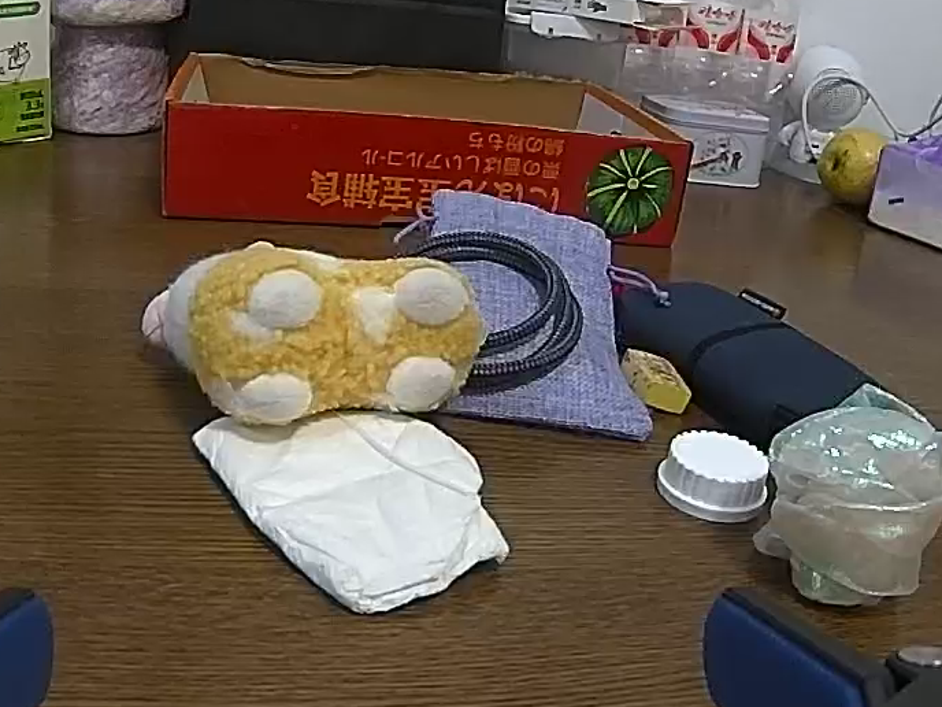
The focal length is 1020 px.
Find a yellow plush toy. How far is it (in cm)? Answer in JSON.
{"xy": [325, 330], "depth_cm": 33.7}
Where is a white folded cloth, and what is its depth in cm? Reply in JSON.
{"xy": [352, 495], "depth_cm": 31.9}
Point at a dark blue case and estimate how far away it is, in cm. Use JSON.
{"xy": [763, 365], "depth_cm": 41.0}
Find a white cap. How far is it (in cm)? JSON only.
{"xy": [715, 474], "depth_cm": 34.4}
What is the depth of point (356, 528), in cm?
30.2
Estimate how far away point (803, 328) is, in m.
0.537
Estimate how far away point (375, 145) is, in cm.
59.8
